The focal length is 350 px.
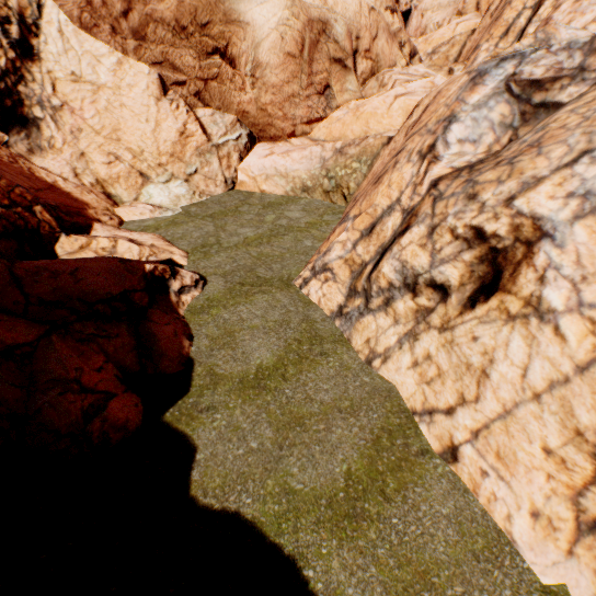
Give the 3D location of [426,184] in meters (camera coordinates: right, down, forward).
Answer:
(2.86, -2.54, 7.75)

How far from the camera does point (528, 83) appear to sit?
7.62 m

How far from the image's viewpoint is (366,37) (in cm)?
2189

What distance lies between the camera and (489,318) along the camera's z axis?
6.21 meters

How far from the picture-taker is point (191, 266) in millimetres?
11759

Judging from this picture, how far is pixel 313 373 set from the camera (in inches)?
328

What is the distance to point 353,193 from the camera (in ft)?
53.5

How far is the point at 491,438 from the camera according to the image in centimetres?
629

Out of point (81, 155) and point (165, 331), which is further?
point (81, 155)

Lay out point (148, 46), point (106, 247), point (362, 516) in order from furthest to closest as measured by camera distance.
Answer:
point (148, 46), point (106, 247), point (362, 516)

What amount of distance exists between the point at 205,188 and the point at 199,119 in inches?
160

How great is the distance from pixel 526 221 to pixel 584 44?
16.0 feet

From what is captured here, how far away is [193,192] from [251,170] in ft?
11.1

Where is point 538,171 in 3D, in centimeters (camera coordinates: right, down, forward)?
(405, -214, 589)

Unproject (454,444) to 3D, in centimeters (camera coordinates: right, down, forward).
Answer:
(288, 268, 672)

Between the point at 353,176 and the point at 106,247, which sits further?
the point at 353,176

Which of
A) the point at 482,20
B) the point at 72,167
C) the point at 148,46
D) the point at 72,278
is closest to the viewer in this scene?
the point at 72,278

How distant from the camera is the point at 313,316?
10.0 m

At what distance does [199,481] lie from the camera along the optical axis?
6.12 metres

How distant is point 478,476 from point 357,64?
24.4m

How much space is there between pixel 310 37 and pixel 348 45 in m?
3.27

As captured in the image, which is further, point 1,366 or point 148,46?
point 148,46

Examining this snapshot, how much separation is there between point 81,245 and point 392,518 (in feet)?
38.1
